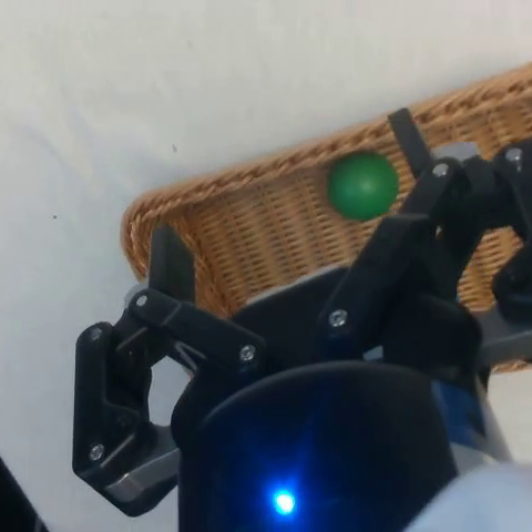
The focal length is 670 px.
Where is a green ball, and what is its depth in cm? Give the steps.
Location: (362, 182)
Opposite edges: (328, 186), (398, 186)
Size in pixels = 398 - 328 = 70 px
Physical size ≈ 4.2 cm
Depth = focal length * physical size / size in pixels = 670 * 4.2 / 70 = 40.2 cm
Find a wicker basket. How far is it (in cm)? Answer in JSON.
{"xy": [257, 222], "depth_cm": 46.8}
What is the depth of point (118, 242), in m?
0.515
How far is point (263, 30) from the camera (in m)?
0.420
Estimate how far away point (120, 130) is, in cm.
46.9
